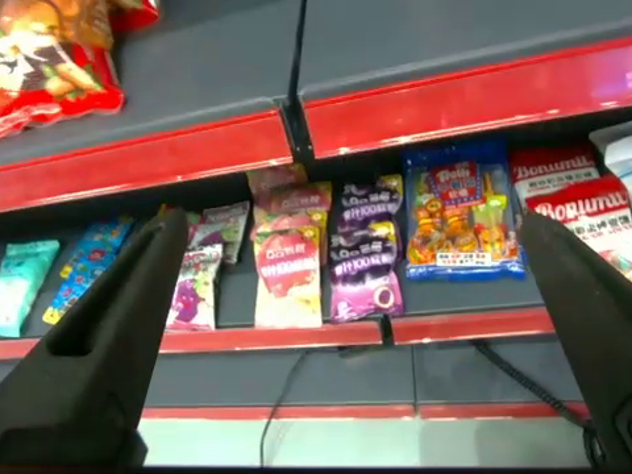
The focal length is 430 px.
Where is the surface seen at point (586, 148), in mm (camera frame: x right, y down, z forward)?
(421, -138, 658)

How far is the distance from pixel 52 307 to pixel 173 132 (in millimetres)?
628

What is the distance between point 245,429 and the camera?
1048 millimetres

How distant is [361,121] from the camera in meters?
0.296

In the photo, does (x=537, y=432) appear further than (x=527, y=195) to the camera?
Yes

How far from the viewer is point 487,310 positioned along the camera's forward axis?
23.22 inches

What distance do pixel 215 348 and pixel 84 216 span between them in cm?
45.7

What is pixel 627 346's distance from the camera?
0.080 m

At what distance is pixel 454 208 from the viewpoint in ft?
2.132

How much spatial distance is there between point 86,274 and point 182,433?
1.643 feet

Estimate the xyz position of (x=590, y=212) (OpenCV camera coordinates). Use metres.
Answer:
(0.374, -0.033, 0.576)

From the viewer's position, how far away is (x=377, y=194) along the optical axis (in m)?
0.727

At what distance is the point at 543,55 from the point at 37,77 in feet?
1.289

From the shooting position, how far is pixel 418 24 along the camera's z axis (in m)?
0.306

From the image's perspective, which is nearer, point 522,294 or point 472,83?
point 472,83

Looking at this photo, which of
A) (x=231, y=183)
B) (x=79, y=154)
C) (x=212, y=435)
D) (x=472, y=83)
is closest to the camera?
(x=472, y=83)

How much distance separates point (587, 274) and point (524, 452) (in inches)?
38.82

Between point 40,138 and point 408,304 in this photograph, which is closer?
point 40,138

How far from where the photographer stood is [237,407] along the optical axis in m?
1.032

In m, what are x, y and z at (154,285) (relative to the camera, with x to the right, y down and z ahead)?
(-0.037, 0.011, 0.101)

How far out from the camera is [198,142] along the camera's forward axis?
333 millimetres

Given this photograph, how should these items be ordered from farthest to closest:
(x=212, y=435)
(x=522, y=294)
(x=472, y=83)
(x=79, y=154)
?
(x=212, y=435) > (x=522, y=294) > (x=79, y=154) > (x=472, y=83)

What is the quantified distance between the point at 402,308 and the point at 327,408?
0.470m
